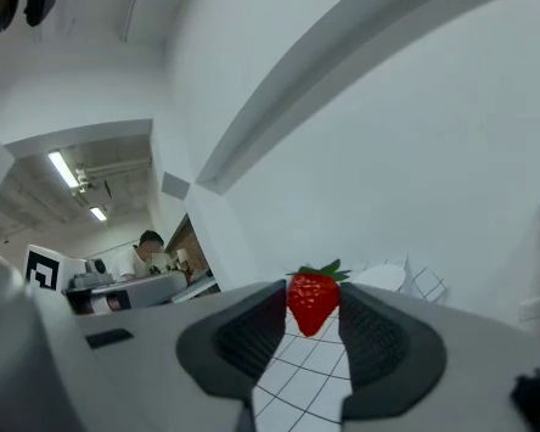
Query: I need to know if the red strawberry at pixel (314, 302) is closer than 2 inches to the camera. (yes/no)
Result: No
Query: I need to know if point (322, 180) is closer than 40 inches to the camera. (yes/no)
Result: Yes
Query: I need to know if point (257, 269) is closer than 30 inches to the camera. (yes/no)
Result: No
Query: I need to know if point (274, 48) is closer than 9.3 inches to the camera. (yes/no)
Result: No
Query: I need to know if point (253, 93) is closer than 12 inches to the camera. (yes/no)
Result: No
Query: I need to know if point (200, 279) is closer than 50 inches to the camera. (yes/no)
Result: No
